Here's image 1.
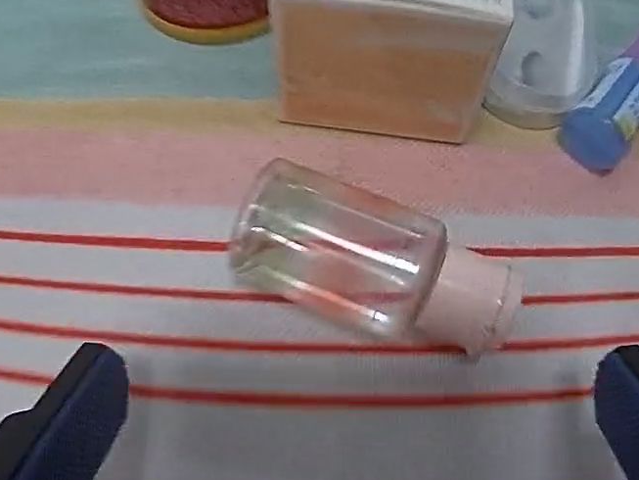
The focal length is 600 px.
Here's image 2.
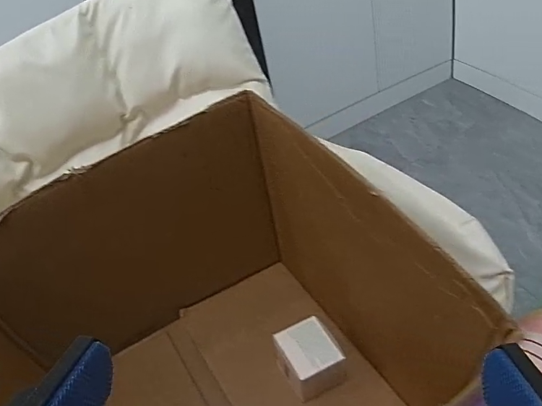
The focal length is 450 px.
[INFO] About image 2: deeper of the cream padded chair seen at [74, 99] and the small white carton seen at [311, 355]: The cream padded chair.
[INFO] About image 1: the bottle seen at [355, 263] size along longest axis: 62 mm.
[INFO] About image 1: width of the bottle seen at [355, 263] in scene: 29 mm.
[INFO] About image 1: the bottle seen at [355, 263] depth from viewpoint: 123 mm.
